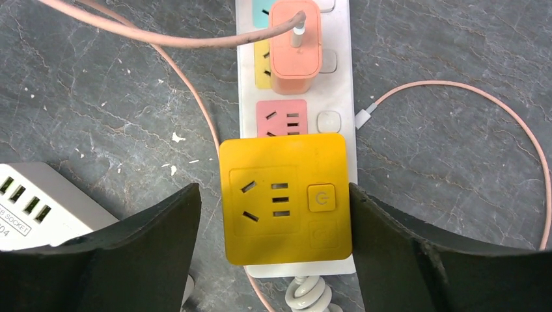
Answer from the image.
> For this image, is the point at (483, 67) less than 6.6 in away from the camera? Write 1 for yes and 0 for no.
0
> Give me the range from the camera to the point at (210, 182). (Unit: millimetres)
About 218 mm.
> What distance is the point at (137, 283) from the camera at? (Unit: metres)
Around 0.080 m.
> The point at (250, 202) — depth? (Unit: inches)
Maybe 5.0 in.
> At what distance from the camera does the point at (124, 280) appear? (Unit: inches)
I'd say 2.9 in.
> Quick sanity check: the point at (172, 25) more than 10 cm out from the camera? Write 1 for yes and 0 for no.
1
